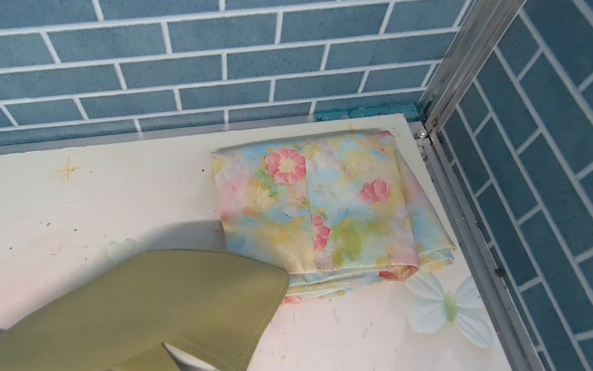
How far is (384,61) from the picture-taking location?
0.508m

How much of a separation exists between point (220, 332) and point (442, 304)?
0.791 ft

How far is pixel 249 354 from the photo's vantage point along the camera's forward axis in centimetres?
32.3

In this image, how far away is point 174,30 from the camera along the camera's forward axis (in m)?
0.393

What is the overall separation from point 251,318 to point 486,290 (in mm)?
285

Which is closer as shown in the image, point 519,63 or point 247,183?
point 247,183

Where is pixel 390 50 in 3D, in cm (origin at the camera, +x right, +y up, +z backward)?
(11.1, 15.3, -49.6)

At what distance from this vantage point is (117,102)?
17.42 inches

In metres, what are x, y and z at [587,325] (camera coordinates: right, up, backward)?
(0.282, -0.132, -0.380)

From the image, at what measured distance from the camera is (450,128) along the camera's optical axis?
57.4 centimetres

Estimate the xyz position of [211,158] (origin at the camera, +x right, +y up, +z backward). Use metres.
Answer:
(-0.113, 0.031, -0.455)

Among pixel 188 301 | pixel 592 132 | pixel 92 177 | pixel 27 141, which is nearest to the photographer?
pixel 188 301

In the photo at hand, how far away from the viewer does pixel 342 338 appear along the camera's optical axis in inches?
14.01

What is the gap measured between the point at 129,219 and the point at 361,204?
10.72 inches

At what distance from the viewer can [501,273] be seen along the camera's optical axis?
18.92 inches

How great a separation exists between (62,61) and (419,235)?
0.439 m

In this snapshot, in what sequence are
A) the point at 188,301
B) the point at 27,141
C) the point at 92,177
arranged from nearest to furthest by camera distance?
the point at 188,301 < the point at 92,177 < the point at 27,141

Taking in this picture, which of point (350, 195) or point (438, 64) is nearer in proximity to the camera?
point (350, 195)

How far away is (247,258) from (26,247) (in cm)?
26.2

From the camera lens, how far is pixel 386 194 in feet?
1.355

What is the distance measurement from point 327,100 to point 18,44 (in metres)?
0.384

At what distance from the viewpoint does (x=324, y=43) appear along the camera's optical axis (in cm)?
46.1

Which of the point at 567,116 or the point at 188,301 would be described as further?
the point at 567,116
